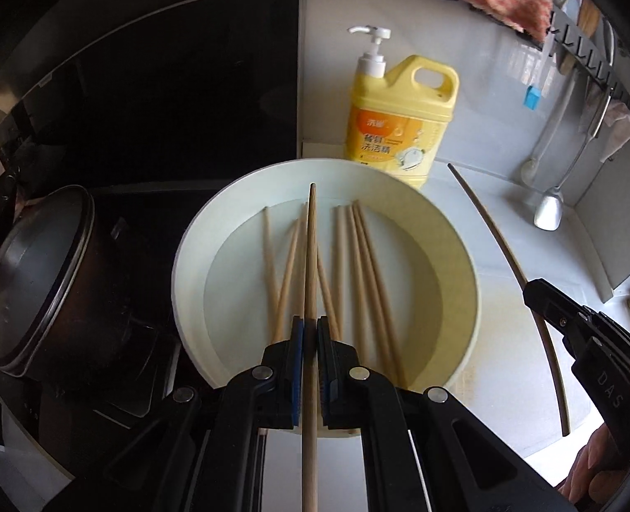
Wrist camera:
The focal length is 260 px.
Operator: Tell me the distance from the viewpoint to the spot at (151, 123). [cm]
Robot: The camera is 28.1 centimeters from the spot at (151, 123).
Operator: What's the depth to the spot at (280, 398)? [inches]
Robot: The camera is 2.7 inches from the spot at (280, 398).
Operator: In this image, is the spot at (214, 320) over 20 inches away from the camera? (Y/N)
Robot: N
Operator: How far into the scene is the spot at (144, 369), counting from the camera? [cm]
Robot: 17.5 centimeters, roughly.
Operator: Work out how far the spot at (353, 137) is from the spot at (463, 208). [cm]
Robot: It comes to 23.6 centimeters.
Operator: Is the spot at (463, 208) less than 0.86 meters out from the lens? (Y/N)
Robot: Y
